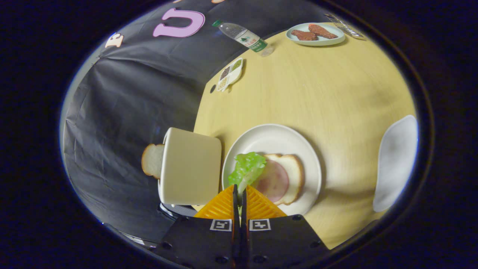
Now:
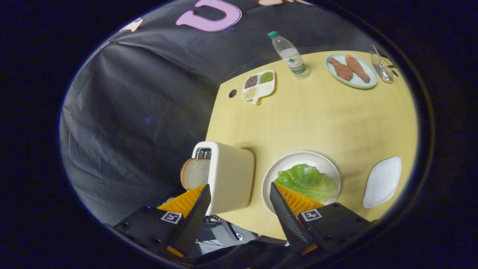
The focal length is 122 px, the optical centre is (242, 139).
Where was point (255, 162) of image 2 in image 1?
[223, 149]
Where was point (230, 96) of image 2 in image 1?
[211, 92]
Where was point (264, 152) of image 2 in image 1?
[231, 137]
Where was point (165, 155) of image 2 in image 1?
hidden
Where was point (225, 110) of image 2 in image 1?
[207, 105]
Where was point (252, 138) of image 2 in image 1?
[223, 126]
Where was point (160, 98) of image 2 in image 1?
[152, 104]
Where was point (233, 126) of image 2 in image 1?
[211, 118]
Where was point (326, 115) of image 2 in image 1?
[291, 80]
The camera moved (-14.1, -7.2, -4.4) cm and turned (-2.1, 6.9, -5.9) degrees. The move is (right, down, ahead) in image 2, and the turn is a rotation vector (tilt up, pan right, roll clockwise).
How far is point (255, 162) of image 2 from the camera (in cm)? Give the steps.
Match in image 1: (223, 149)
Lens distortion: small
Corrected for the turn = (223, 149) rotated by (2.1, -6.9, 5.9) degrees = (207, 142)
Shift in x = 207 - 255 = -48 px
Pixels from centre = 207 - 242 = -35 px
Depth = (focal length * move right - pixels from centre * move ahead) / shift = (122 * (-14.1) - (-35) * (-4.4)) / (-48) = (-1720.2 - 154) / (-48) = -1874.2 / (-48) = 39.0 cm
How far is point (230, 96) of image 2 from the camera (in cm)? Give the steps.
Match in image 1: (211, 92)
Lens distortion: too large to triangulate
Estimated depth: about 61.4 cm
